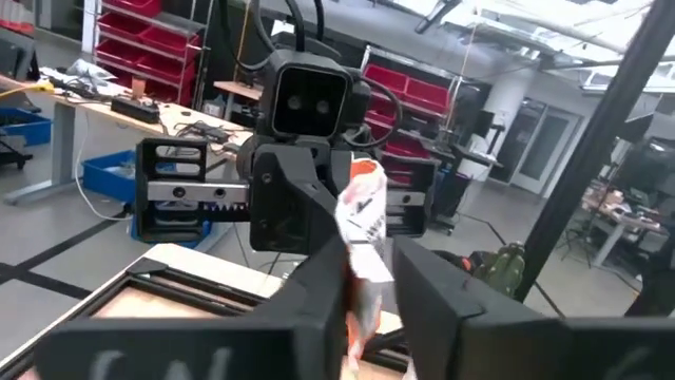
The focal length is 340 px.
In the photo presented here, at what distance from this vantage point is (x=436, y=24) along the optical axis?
15.918 feet

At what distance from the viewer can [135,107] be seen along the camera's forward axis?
79.47 inches

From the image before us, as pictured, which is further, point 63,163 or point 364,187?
point 63,163

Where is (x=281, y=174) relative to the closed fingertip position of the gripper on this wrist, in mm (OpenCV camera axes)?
(-41, -29, 68)

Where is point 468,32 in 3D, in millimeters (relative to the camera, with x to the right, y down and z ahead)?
(1836, -2297, 4844)

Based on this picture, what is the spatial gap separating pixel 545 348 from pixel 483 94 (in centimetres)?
531.4

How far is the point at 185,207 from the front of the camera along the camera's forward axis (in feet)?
0.608

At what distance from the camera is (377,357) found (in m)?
0.705

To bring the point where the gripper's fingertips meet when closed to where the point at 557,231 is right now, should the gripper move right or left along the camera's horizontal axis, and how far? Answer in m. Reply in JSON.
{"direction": "right", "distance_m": 0.352}

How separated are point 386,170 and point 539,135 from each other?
18.801 ft

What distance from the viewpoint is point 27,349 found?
50.4cm

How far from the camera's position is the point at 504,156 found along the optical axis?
203.83 inches

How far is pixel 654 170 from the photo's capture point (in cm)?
439.6

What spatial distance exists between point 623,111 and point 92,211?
2904 mm

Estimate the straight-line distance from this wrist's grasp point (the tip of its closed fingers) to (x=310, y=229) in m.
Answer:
0.058

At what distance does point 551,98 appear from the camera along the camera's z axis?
195.84 inches

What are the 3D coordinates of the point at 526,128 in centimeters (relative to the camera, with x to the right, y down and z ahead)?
(278.1, -96.7, 506.0)

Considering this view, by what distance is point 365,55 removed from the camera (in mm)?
4753

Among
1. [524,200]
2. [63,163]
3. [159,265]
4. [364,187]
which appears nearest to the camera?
[364,187]

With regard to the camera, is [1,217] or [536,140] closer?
[1,217]

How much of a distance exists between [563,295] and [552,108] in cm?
291.9

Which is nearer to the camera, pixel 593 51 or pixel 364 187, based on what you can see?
pixel 364 187

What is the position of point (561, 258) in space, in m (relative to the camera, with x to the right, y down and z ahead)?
(2.913, 0.854, 4.455)

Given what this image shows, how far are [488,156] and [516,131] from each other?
166.3 cm

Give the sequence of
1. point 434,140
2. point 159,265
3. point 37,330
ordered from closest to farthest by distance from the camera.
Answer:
1. point 159,265
2. point 37,330
3. point 434,140

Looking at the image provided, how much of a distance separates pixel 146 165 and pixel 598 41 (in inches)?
219.28

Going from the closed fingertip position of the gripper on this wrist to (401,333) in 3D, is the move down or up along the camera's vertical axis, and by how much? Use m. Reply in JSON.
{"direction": "down", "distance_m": 0.260}
